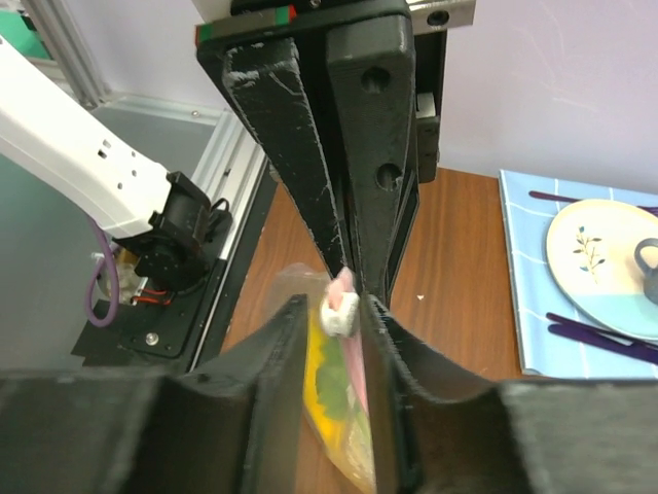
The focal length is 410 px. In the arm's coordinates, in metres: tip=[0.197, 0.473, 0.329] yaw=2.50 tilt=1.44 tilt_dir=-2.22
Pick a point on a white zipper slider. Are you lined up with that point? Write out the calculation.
White zipper slider: at (339, 310)
Where the gripper would land if it went straight down: (333, 302)
Gap right in the image ≈ 0.002 m
Gap up in the image ≈ -0.005 m
Image right, in the arm's axes = (cos(yaw), sin(yaw)) = (cos(2.50), sin(2.50)) = (-0.801, 0.598)
Image up, in the arm's axes = (-sin(yaw), cos(yaw)) = (-0.598, -0.801)
Move = gap right × image right + gap up × image up = 0.002 × (-0.801, 0.598) + (-0.005) × (-0.598, -0.801) = (0.001, 0.005) m
Target = tip + move = (0.197, 0.473) + (0.001, 0.005) = (0.198, 0.478) m
Length of the move = √(0.001² + 0.005²) = 0.005 m
Lined up (within 0.02 m)? 0.005 < 0.02, so yes
